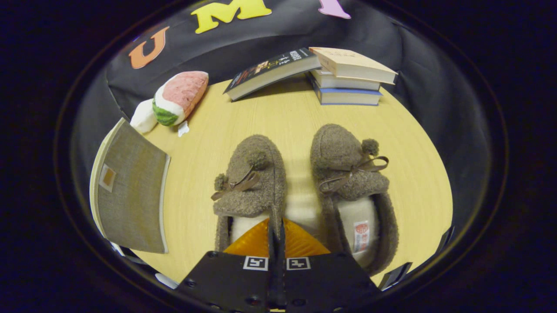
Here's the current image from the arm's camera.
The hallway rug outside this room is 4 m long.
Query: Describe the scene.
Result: A wide-angle view shows a light wooden table with a pair of fuzzy brown slippers in front of the gripper. Several books lie toward the back, with a plush toy and a grey fabric item on the left. Behind the table is dark cloth with colourful letters on it.
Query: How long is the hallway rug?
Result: 4 m
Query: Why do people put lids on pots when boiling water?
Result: A lid traps heat, so the water boils faster.
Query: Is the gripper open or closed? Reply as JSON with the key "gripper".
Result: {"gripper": "mostly closed"}
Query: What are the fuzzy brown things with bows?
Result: A pair of slippers
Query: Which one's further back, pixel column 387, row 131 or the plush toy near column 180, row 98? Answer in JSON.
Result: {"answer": "plush toy near column 180, row 98"}
